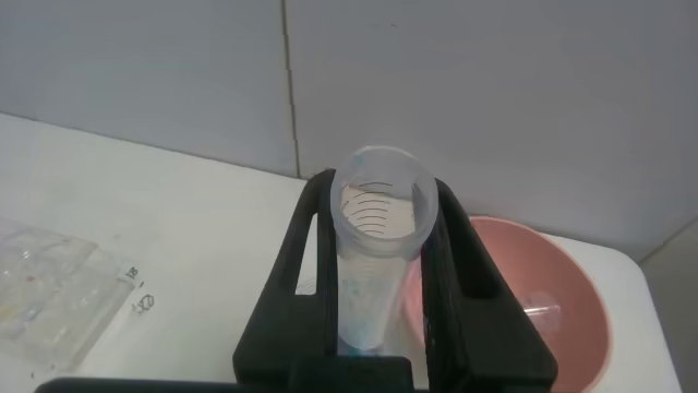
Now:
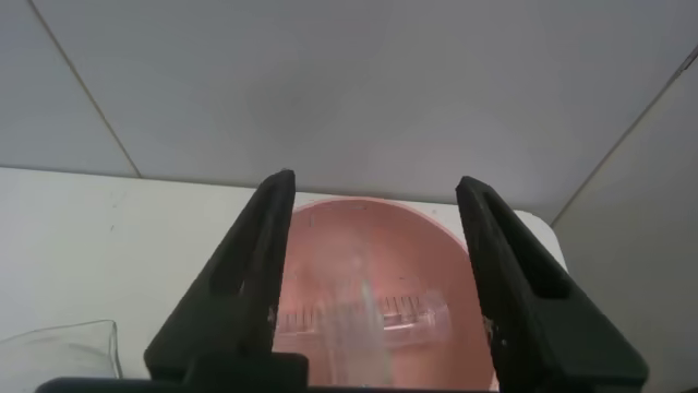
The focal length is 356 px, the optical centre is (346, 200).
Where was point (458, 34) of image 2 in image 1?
[595, 108]
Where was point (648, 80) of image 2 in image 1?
out of view
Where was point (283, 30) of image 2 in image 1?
[462, 89]
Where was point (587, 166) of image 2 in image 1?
[681, 218]
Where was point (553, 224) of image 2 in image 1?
[641, 262]
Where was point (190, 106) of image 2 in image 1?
[367, 130]
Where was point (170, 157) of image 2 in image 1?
[332, 163]
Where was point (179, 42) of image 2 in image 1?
[381, 87]
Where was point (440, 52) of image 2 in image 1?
[576, 118]
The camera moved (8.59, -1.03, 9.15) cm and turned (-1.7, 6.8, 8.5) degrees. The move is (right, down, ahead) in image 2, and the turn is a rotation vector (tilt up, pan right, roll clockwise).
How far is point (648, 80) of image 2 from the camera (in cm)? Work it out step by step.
In image 1: out of view, so can't triangulate
Depth: about 22.4 cm
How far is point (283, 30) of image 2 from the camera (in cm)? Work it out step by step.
In image 1: (462, 89)
Lens distortion: small
With the camera's turn undone = (462, 89) rotated by (1.7, -6.8, -8.5) degrees = (400, 68)
Shift in x = 400 - 283 = 117 px
Pixels from centre = 400 - 346 = 54 px
Depth = (focal length * move right - pixels from centre * move ahead) / shift = (356 * 8.59 - 54 * 9.15) / 117 = (3058.04 - 494.1) / 117 = 2563.94 / 117 = 21.9 cm
